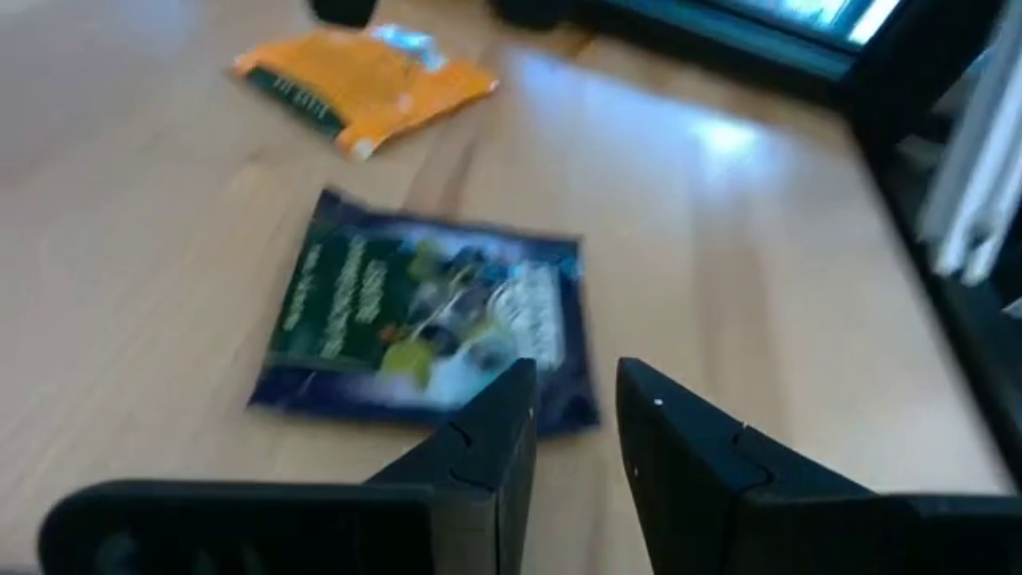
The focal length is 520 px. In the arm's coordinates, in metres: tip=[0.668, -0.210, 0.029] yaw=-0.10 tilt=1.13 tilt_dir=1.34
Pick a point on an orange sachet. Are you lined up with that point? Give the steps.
Orange sachet: at (366, 83)
Spot straight below the gripper: (539, 421)
Offset right in the picture ≈ -0.066 m
Offset up in the picture ≈ 0.122 m
Picture right, in the arm's axes = (cos(yaw), sin(yaw)) = (cos(-0.10), sin(-0.10)) = (0.995, -0.100)
Picture up, in the arm's axes = (-sin(yaw), cos(yaw)) = (0.100, 0.995)
Move = offset right · picture right + offset up · picture up = -0.066 · (0.995, -0.100) + 0.122 · (0.100, 0.995) = (-0.053, 0.128) m
Target = tip + move = (0.668, -0.210) + (-0.053, 0.128) = (0.615, -0.082) m
Distance to move = √((-0.053)² + 0.128²) = 0.139 m
Lined up (within 0.02 m)? 0.139 ≥ 0.02, so no
